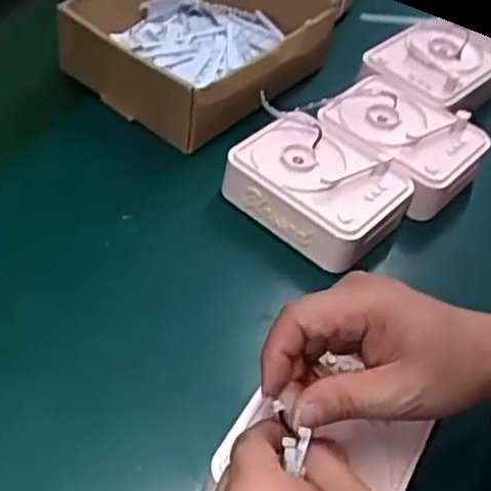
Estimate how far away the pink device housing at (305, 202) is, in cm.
55.5
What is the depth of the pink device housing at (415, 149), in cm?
59.7
